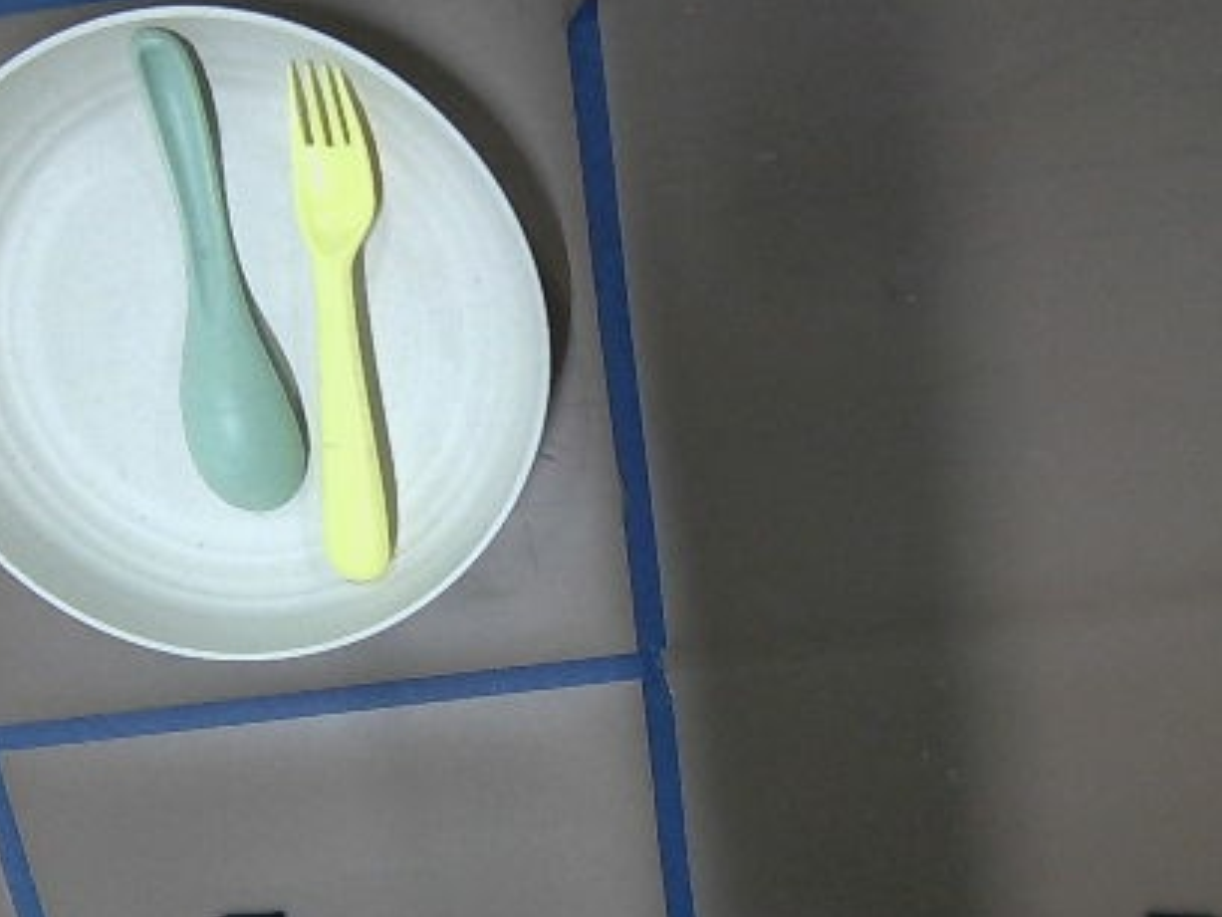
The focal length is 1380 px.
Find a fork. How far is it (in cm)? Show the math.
Location: (333, 162)
Opposite edges: (327, 65), (361, 580)
Apparent size = sqrt((361 - 327)**2 + (580 - 65)**2) = 516 px
Actual size ~ 16.1 cm
Depth = focal length * actual size / apparent size = 1380 * 16.1 / 516 = 43.1 cm
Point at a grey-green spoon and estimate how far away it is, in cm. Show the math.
Location: (234, 392)
Opposite edges: (131, 37), (266, 508)
Apparent size = sqrt((266 - 131)**2 + (508 - 37)**2) = 490 px
Actual size ~ 15.1 cm
Depth = focal length * actual size / apparent size = 1380 * 15.1 / 490 = 42.5 cm
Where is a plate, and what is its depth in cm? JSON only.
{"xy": [34, 273], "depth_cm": 43.5}
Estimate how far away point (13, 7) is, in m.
0.411
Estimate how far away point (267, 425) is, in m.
0.444
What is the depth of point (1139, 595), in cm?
46.7
